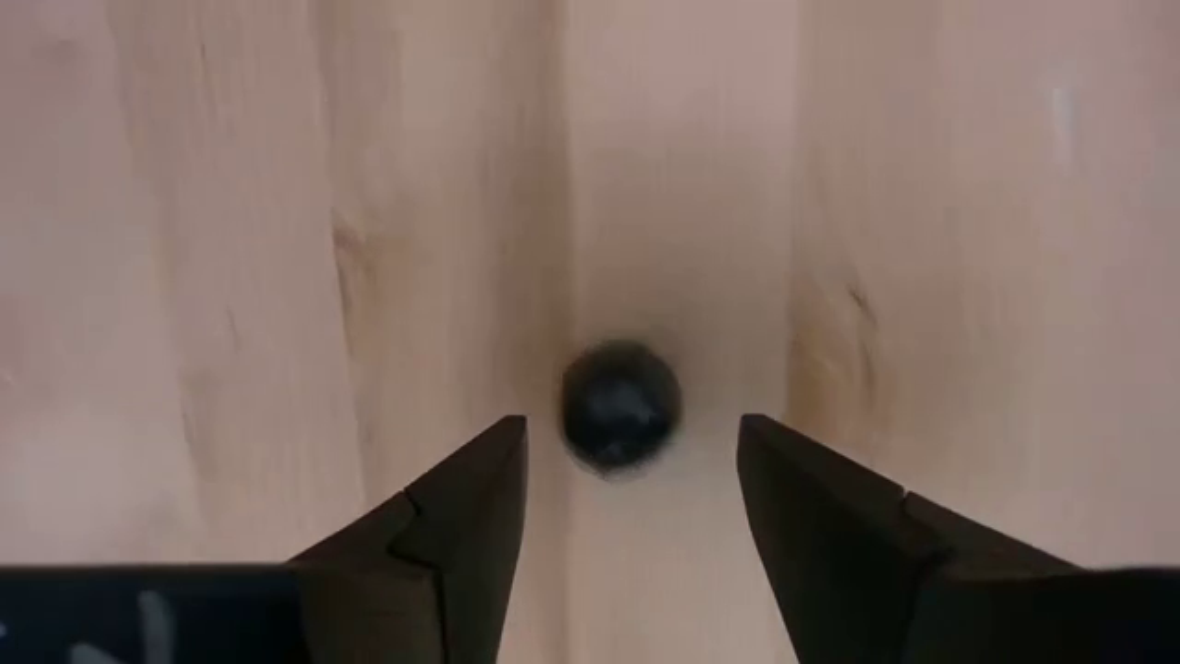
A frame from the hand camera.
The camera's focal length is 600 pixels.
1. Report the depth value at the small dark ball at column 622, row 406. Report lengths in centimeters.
10.3 cm
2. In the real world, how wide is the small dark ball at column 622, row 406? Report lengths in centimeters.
2.2 cm
